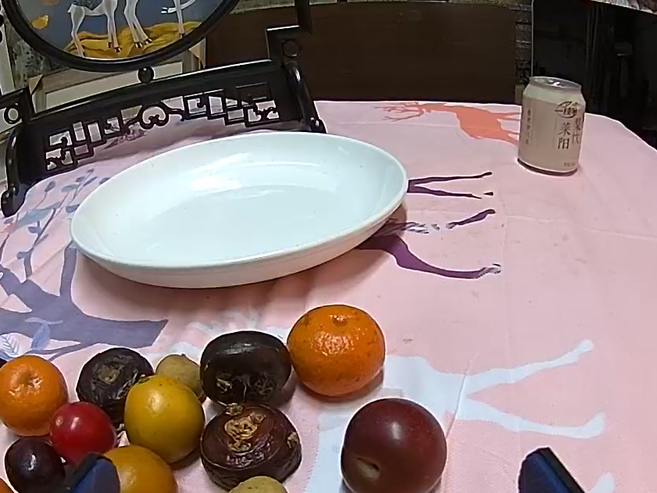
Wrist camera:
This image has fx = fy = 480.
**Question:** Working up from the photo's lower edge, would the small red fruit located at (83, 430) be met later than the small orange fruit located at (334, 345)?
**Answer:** no

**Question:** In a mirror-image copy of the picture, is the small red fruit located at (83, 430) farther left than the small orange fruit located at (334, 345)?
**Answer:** no

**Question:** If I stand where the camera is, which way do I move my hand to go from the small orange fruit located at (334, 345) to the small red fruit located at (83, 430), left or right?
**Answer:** left

